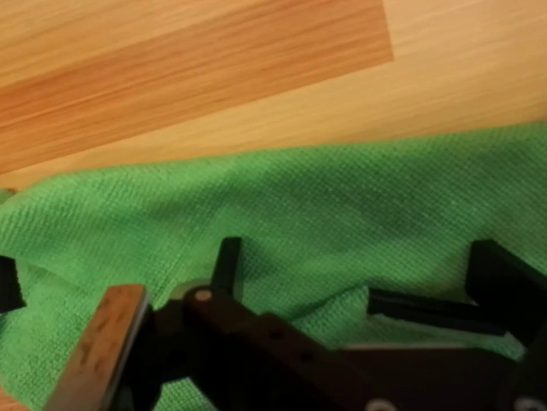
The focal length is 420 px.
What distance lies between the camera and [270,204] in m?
0.155

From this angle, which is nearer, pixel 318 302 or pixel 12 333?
pixel 318 302

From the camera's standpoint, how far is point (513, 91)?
0.141 m

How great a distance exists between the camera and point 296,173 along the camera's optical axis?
14.8 centimetres

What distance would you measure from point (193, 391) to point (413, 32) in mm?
159

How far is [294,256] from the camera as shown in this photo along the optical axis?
0.527ft

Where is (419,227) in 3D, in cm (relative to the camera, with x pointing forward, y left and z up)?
(14.8, -5.2, -0.8)

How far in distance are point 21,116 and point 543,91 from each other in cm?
19.5

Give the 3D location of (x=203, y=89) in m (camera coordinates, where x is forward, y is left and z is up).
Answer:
(0.157, 0.026, 0.043)

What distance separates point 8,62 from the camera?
0.166 metres

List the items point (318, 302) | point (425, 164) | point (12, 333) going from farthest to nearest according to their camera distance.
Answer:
point (12, 333) → point (318, 302) → point (425, 164)

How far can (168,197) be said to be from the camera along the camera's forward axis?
15.8 centimetres

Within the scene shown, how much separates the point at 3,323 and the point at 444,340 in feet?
0.611

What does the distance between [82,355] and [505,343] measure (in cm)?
14.1

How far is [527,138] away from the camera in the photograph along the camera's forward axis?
134 mm

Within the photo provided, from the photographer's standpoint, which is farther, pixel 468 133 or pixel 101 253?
pixel 101 253

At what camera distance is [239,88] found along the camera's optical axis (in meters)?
0.155

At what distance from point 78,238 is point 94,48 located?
0.238 feet

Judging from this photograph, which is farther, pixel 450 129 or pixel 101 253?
pixel 101 253

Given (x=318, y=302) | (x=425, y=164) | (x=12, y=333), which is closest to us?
(x=425, y=164)

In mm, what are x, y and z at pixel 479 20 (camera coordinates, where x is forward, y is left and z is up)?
(137, -69, 62)

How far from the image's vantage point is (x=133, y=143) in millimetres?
167

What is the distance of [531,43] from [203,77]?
11.4cm
